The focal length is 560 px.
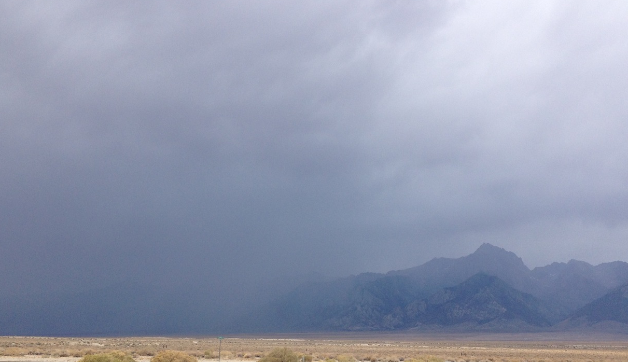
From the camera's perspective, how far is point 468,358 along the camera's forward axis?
219ft

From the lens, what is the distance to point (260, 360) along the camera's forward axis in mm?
41277

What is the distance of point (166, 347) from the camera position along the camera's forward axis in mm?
71686

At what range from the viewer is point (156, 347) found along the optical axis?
7147cm

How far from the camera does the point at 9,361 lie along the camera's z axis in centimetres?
4550

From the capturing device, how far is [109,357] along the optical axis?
1168 inches

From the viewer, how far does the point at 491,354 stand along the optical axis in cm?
7844

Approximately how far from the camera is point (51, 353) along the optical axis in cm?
5618

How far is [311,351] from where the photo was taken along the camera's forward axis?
74.6m
